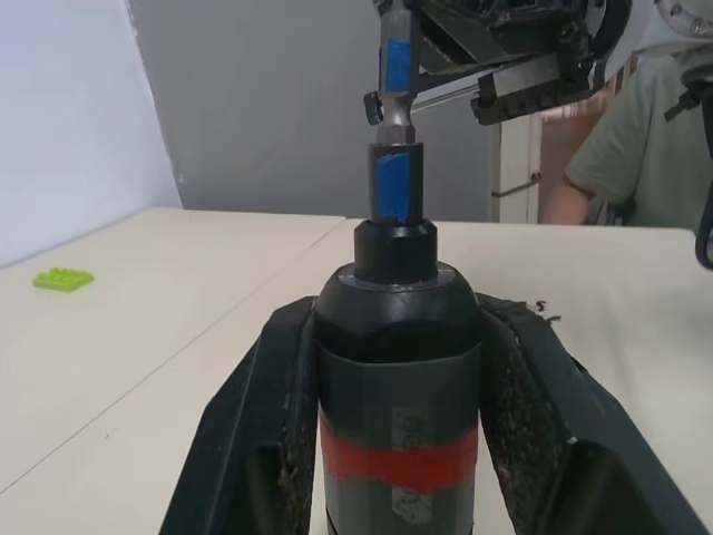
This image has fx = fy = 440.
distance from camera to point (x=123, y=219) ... 0.735 m
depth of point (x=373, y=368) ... 0.073 m
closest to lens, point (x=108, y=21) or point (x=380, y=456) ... point (x=380, y=456)
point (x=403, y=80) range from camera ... 0.075 m
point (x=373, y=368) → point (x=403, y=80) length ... 0.049 m
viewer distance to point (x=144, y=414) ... 0.282 m
